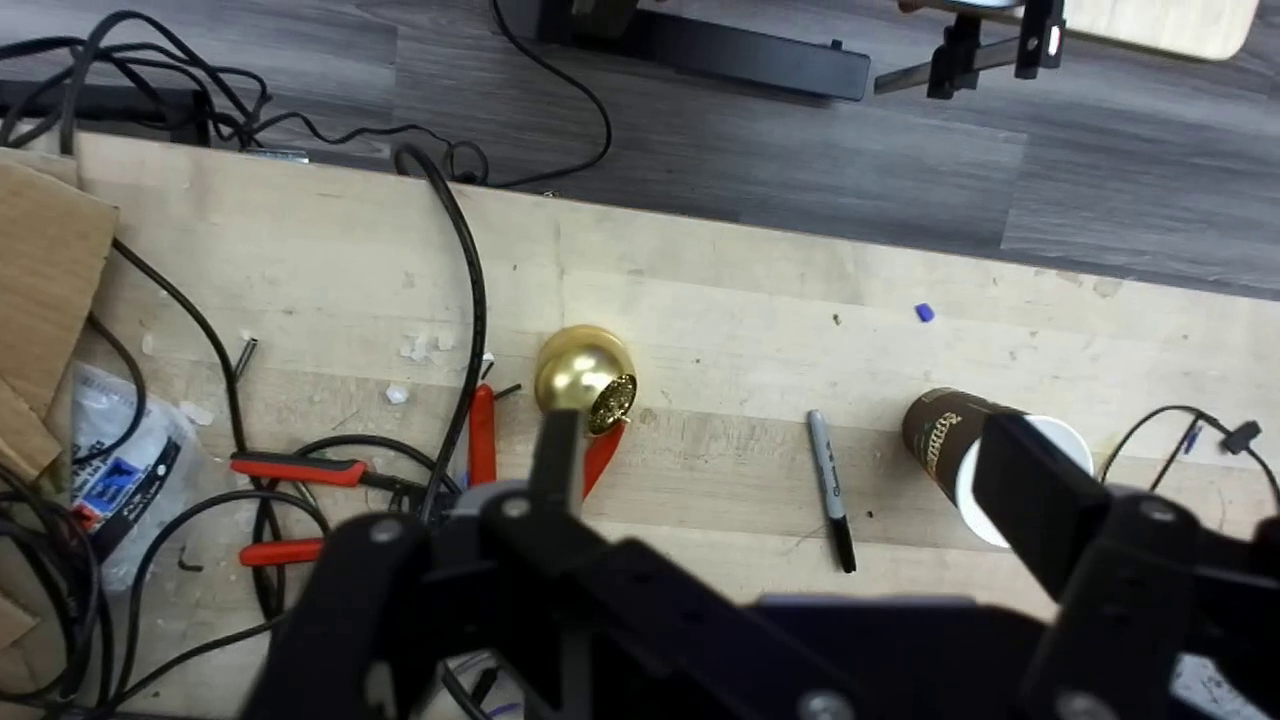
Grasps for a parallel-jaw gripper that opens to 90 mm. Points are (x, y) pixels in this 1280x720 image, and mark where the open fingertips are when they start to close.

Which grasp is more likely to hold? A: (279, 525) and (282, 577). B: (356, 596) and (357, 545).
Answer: A

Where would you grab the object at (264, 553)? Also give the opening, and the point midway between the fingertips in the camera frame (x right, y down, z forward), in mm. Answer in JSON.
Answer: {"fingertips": [[277, 524], [284, 578]], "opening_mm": 41, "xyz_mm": [-255, 133, 515]}

